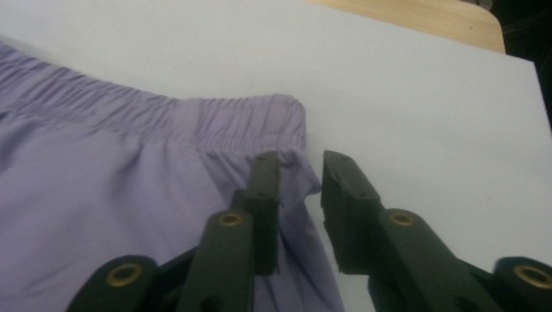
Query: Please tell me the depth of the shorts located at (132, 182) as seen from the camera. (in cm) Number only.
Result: 13.9
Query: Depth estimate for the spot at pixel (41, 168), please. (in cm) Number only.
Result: 13.5
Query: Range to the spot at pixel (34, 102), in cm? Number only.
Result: 15.7
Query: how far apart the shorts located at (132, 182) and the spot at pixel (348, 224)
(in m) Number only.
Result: 0.110
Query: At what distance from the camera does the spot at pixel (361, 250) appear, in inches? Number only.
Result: 3.0
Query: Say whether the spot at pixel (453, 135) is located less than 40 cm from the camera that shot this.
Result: Yes
